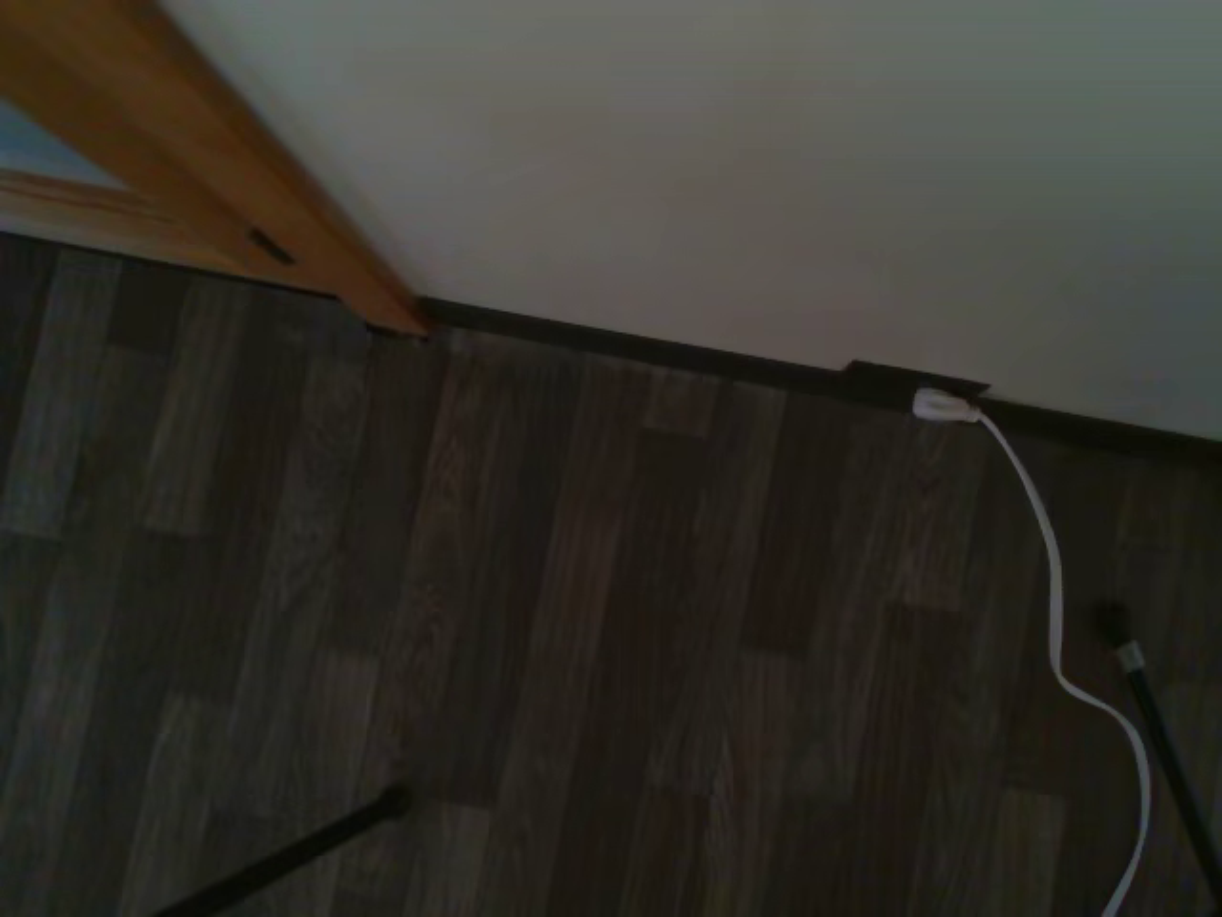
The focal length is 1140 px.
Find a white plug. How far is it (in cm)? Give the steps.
Location: (946, 404)
Opposite edges: (913, 401), (980, 413)
Apparent span = sqrt((980 - 913)^2 + (413 - 401)^2) = 68 px
Actual span ≈ 6.7 cm
Distance = focal length * actual span / apparent span = 1140 * 6.7 / 68 = 112.3 cm
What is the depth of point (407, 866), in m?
1.150
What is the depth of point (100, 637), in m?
1.165
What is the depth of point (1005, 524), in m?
1.160
